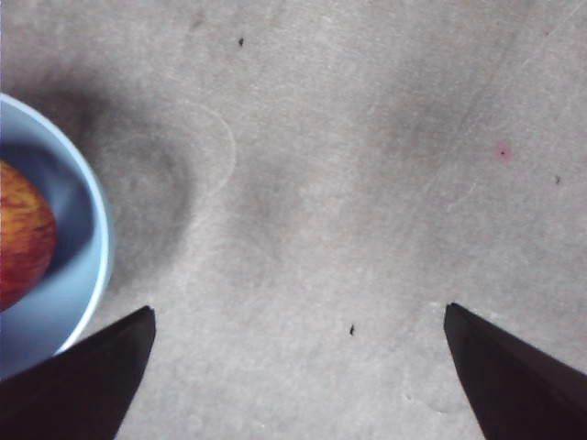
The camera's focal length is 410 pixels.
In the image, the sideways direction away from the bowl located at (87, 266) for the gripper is right.
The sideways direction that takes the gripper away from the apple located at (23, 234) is right.
